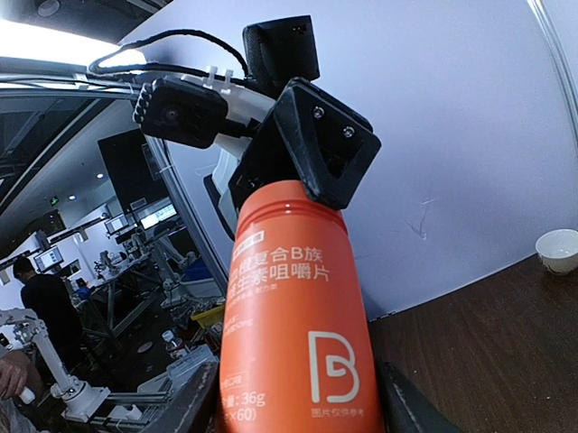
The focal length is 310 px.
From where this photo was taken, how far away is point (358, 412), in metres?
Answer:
About 0.066 m.
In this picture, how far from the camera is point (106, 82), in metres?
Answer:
About 0.505 m.
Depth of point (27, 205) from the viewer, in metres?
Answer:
About 3.799 m.
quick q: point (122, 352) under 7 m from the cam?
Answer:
Yes.
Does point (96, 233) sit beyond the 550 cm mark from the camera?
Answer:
No.
